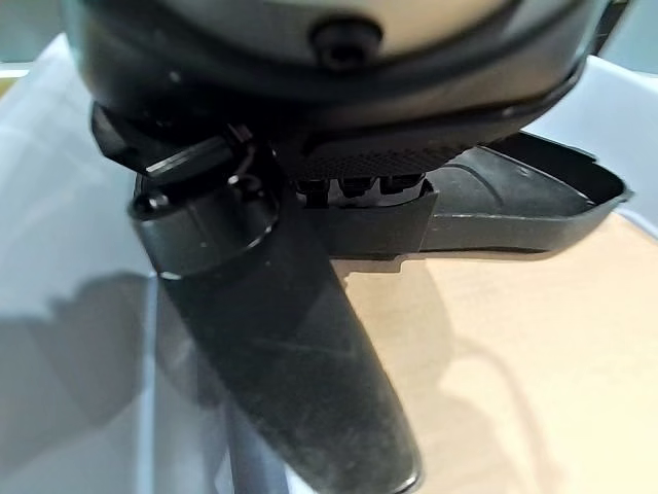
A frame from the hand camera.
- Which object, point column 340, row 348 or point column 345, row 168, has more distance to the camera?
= point column 345, row 168
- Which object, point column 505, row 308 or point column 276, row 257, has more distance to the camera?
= point column 505, row 308
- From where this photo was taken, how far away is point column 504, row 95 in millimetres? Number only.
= 50
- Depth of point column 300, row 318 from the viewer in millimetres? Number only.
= 61
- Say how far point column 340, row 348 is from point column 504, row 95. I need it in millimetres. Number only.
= 54
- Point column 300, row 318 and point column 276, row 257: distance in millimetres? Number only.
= 13
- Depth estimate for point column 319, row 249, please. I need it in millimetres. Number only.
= 67
